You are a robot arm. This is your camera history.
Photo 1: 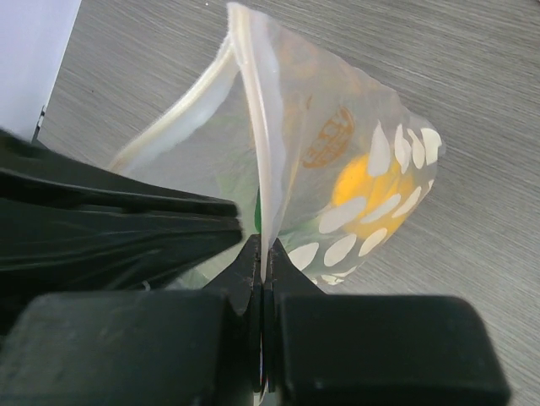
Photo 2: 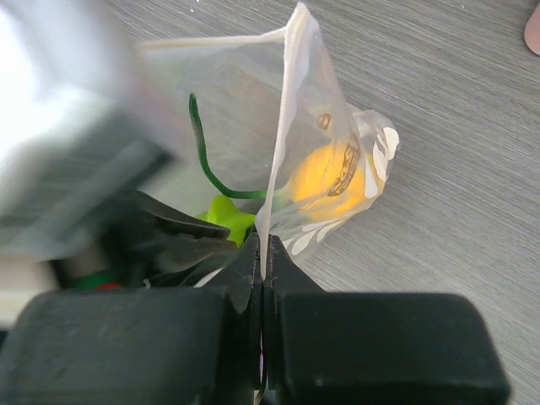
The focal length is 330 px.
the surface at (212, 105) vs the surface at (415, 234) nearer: The surface at (415, 234)
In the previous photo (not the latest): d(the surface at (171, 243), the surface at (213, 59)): 0.37 m
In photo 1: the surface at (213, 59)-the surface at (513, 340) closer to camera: The surface at (513, 340)
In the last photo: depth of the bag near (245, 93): 0.38 m
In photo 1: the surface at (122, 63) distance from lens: 0.50 m
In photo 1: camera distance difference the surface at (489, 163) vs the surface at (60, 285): 0.21 m
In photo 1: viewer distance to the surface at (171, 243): 0.12 m
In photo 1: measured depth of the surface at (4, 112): 0.59 m
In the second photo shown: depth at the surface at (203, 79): 0.39 m
